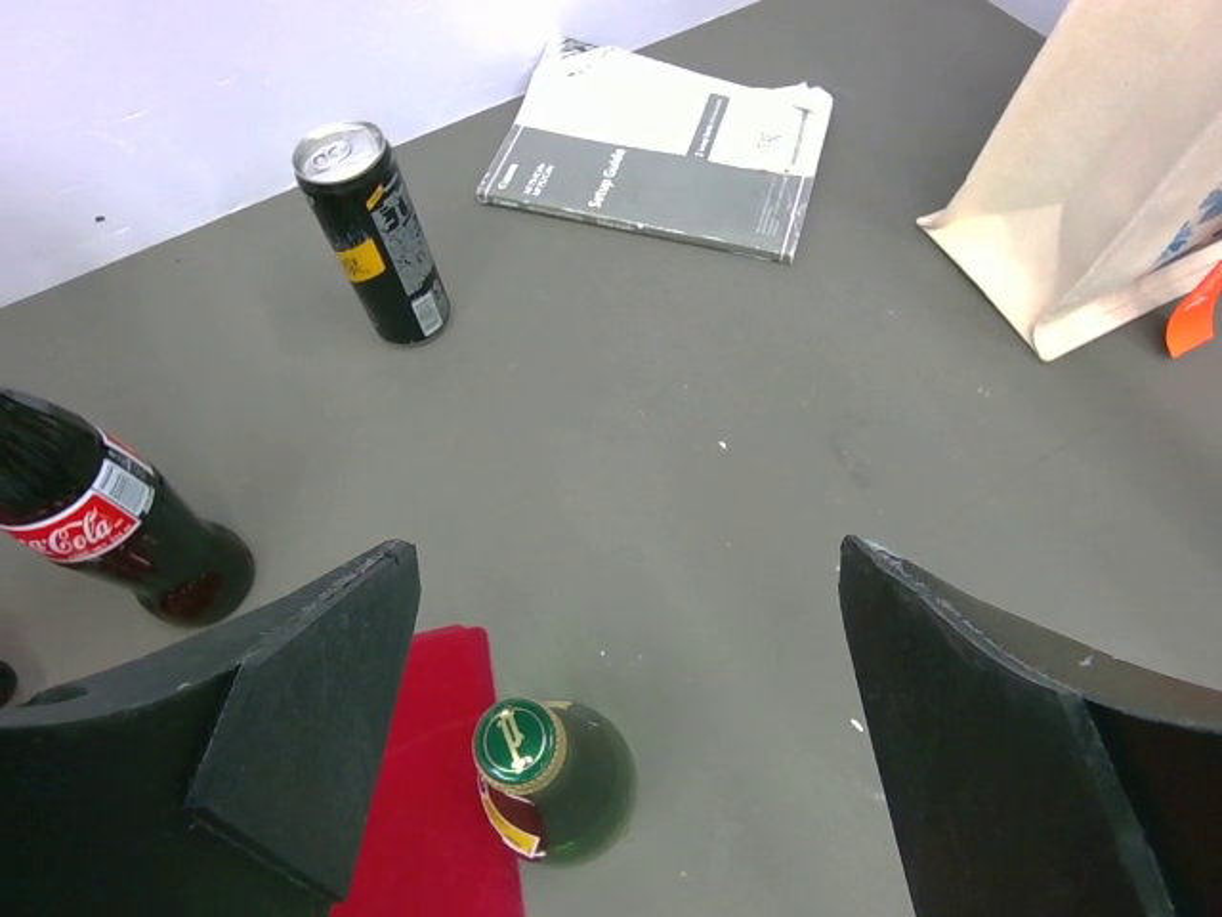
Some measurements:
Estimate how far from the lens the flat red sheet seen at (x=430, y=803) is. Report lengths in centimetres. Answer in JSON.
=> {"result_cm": 38.5}
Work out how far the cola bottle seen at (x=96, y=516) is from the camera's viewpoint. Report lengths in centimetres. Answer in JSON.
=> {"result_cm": 32.7}
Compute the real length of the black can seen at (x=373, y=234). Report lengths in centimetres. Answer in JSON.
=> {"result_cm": 14.6}
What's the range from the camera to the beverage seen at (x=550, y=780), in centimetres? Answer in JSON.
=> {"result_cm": 23.0}
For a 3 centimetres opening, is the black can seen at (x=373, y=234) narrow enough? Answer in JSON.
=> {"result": false}
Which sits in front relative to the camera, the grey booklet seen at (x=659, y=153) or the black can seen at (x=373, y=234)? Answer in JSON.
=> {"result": "black can"}
